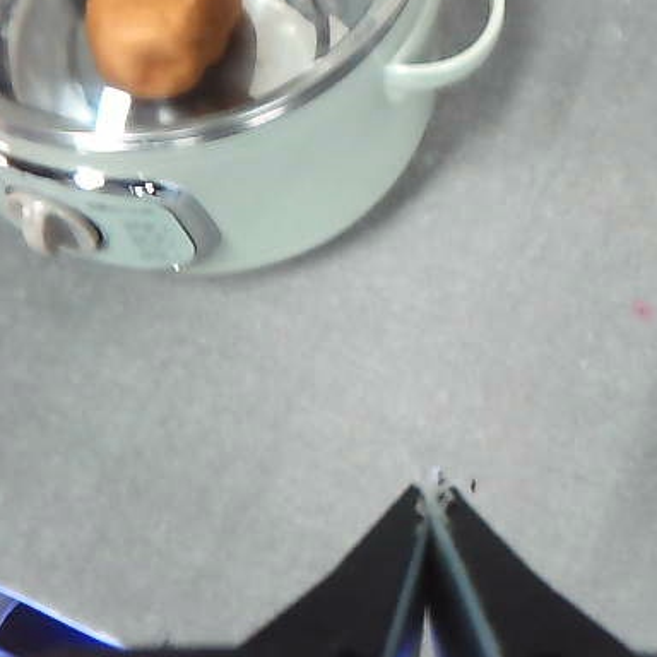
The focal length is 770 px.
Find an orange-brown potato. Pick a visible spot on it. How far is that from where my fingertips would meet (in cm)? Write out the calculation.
Where the fingertips would meet: at (437, 502), depth: about 13.4 cm
Orange-brown potato: at (163, 5), depth: about 34.4 cm
Forward = object depth - fingertip depth = 34.4 - 13.4 = 21.0 cm
Right of the fingertips: about -12.2 cm
Down from the fingertips: about -18.0 cm
Distance = sqrt(forward^2 + right^2 + down^2) = sqrt(21.0^2 + (-12.2)^2 + (-18.0)^2) = 30.2 cm
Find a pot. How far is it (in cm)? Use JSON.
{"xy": [236, 175], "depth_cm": 31.2}
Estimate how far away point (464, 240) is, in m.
0.432
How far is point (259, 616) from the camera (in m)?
0.371
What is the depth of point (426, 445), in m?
0.398
